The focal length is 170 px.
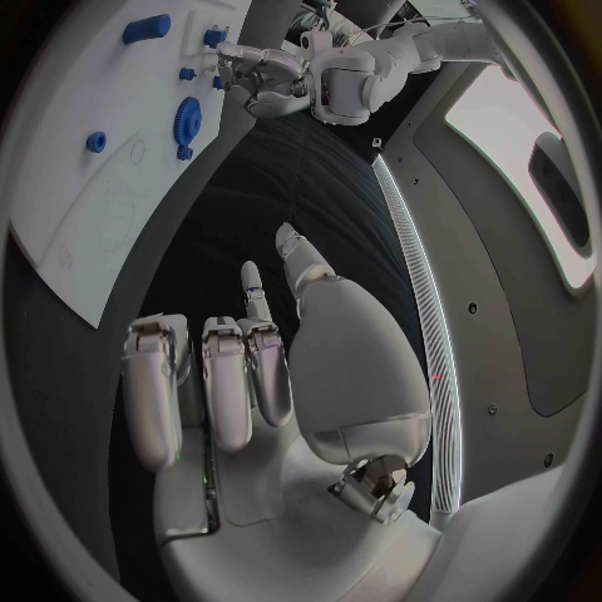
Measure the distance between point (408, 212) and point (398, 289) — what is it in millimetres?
943

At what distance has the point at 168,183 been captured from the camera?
200 millimetres

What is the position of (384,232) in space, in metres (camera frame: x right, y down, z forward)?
(0.873, -0.542, 1.495)

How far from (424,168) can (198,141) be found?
2301mm

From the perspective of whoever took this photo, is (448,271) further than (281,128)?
No

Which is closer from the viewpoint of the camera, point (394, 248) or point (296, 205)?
point (296, 205)

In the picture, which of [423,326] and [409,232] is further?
[409,232]

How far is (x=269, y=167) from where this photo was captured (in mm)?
915

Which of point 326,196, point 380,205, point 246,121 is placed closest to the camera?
point 246,121

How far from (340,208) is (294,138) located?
0.78 m

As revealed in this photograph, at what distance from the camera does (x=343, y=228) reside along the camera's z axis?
107.5 cm

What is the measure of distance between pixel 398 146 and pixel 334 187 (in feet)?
5.99

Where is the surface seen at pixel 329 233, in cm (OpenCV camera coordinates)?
(19.5, -31.8, 96.4)

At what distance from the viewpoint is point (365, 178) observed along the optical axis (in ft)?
6.31

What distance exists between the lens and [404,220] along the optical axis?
63.96 inches

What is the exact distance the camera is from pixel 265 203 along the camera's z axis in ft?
2.52

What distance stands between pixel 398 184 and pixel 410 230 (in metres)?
0.71

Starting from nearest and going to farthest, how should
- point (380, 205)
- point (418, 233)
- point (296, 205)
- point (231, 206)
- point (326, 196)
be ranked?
point (231, 206), point (296, 205), point (326, 196), point (418, 233), point (380, 205)

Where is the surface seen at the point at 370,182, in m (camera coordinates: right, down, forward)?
(1.015, -1.297, 1.972)

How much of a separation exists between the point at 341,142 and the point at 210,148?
2.71 m

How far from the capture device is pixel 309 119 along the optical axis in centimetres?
191.7

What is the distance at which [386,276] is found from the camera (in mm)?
1176

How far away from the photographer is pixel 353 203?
134.2cm
